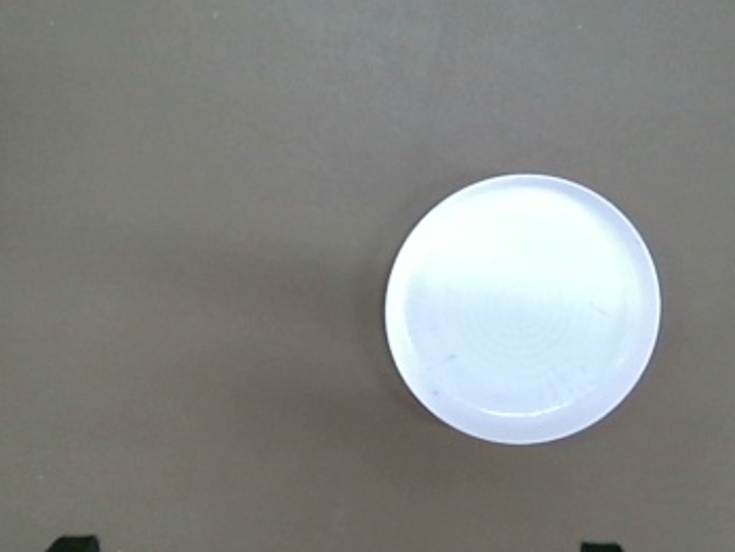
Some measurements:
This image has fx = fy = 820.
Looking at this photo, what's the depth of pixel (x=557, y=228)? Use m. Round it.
The camera is 0.54 metres from pixel (x=557, y=228).
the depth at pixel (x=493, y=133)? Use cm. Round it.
54 centimetres.
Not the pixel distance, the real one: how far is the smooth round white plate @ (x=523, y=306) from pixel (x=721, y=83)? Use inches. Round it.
That's roughly 8 inches.
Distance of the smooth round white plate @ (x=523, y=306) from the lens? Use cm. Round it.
56 centimetres from the camera.
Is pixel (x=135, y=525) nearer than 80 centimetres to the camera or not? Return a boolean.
true
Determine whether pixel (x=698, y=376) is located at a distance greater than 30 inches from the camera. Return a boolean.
false
